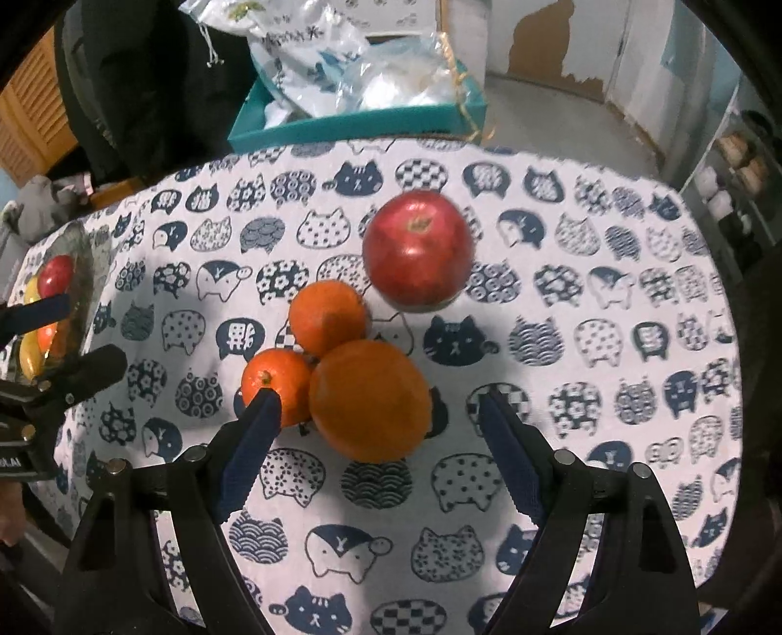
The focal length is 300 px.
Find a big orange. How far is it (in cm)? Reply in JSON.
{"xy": [369, 401], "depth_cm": 12.2}
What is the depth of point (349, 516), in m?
0.143
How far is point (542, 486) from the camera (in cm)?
6.2
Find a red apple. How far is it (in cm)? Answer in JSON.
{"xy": [418, 247], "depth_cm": 14.9}
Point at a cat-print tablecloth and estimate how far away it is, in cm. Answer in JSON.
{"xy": [611, 342], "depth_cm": 16.7}
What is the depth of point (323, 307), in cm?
15.9
